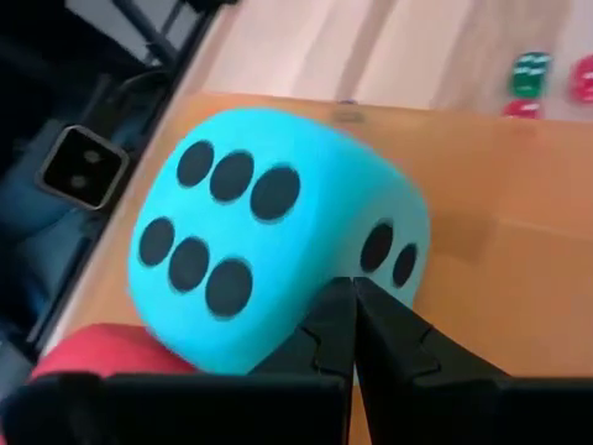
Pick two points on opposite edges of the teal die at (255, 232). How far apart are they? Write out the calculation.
Real span ≈ 9.3 cm
Edge pixels: (129, 285), (400, 173)
Apparent span = √((400 - 129)² + (285 - 173)²) = 293 px
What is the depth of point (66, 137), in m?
0.240
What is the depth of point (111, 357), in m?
0.123
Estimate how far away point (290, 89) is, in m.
0.243
